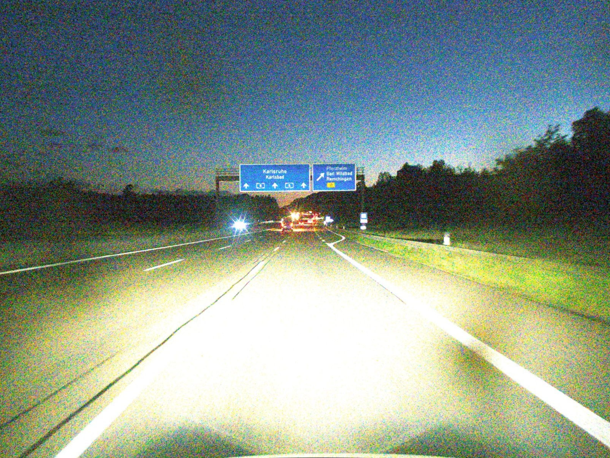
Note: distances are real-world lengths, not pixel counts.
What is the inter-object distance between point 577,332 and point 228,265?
49.5ft

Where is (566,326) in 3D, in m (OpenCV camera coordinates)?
(4.01, 1.42, 9.38)

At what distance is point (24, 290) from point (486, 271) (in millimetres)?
12547

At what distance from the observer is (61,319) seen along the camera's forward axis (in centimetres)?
954

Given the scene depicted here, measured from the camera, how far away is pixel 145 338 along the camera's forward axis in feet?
26.3

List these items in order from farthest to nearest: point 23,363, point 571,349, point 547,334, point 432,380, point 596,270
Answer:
point 596,270
point 547,334
point 571,349
point 23,363
point 432,380

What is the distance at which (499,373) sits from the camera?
626 cm

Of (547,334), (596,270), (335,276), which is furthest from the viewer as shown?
(335,276)

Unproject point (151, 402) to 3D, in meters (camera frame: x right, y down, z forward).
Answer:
(-1.28, 1.39, 5.20)

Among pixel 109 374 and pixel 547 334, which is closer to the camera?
pixel 109 374

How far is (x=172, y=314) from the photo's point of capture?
10.2 metres

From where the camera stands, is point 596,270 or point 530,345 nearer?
point 530,345

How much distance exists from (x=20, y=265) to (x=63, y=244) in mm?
5530

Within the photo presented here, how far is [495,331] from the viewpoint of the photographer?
9.02m

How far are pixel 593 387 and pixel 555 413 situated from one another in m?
1.05

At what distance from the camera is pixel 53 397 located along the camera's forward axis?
527 centimetres

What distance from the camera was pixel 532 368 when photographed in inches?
260

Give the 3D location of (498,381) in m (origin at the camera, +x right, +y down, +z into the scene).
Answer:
(1.90, 1.42, 6.02)

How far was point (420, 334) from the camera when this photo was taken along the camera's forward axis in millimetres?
8603

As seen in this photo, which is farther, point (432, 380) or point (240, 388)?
point (432, 380)

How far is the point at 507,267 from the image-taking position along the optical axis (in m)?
17.0

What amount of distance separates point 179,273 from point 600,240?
12.2 meters

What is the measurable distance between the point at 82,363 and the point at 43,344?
4.15 feet
